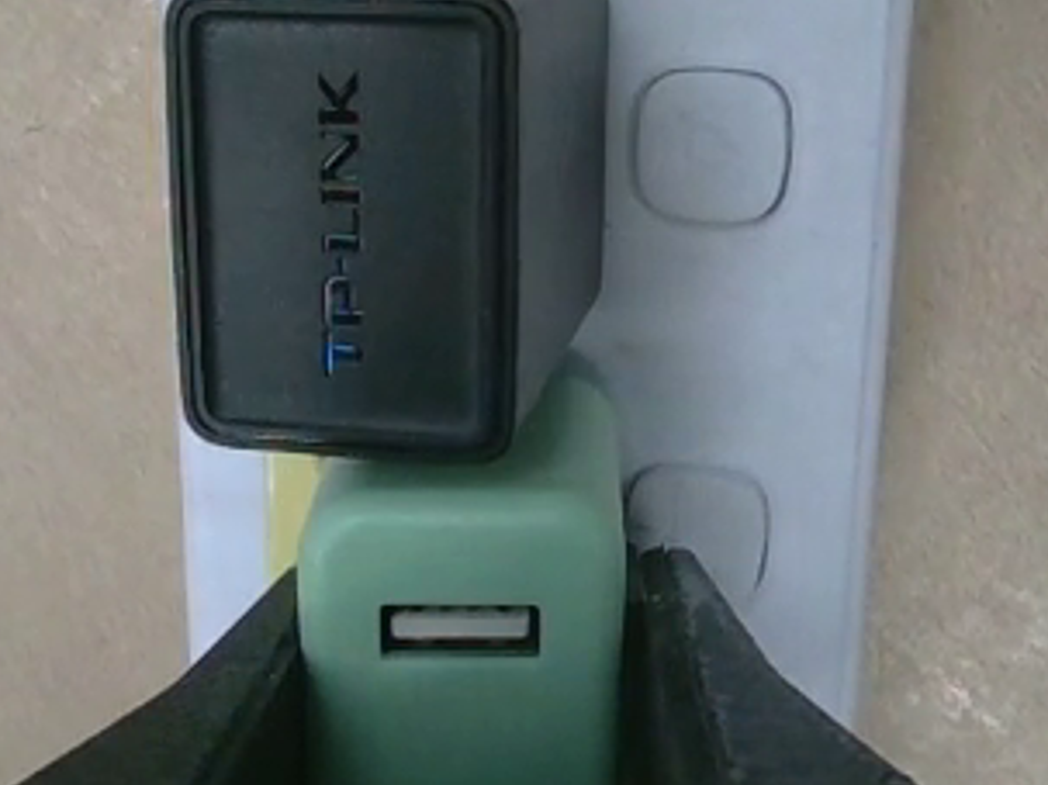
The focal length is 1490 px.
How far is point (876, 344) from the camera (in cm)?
15.9
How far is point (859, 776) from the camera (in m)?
0.098
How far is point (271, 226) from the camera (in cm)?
10.9
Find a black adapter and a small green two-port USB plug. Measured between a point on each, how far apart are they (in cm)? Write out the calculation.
Black adapter: at (392, 133), depth ≈ 10.6 cm
Small green two-port USB plug: at (465, 558), depth ≈ 11.5 cm
Offset across the image ≈ 3.2 cm
Depth offset = 11.5 - 10.6 = 0.9 cm
Distance = sqrt(offset across the image^2 + depth offset^2) = sqrt(3.2^2 + 0.9^2) = 3.3 cm
